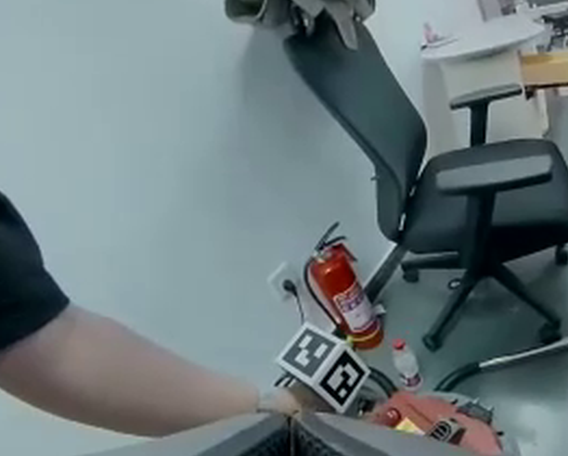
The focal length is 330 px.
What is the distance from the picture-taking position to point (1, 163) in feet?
1.942

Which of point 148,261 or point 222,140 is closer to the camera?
point 148,261

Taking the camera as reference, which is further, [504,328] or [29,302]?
[504,328]

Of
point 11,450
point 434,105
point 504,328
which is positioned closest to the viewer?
point 11,450

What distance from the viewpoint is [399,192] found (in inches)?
35.77

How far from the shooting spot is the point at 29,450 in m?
0.579

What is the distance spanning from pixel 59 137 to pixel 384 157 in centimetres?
86.0

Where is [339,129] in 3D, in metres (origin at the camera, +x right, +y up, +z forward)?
(0.213, 0.385, 1.238)

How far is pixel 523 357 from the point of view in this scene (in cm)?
84.8

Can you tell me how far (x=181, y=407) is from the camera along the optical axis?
251mm

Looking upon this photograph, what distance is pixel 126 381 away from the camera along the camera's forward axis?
24.1cm

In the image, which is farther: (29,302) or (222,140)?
(222,140)

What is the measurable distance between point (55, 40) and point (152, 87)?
276mm

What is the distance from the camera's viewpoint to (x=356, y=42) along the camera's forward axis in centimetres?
92.0

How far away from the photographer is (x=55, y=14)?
25.57 inches

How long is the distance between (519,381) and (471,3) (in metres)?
3.013

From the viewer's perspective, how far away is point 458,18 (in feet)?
6.868

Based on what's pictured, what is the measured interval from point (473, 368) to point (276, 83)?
3.717 ft

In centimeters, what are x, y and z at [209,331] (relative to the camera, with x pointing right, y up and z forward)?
(-21.4, -29.2, 89.1)

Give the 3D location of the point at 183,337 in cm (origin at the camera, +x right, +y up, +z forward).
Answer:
(-27.7, -29.8, 84.4)

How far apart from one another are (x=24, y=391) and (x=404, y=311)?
1.239 meters

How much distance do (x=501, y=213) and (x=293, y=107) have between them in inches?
29.12

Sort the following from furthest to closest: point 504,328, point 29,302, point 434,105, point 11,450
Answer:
point 434,105
point 504,328
point 11,450
point 29,302
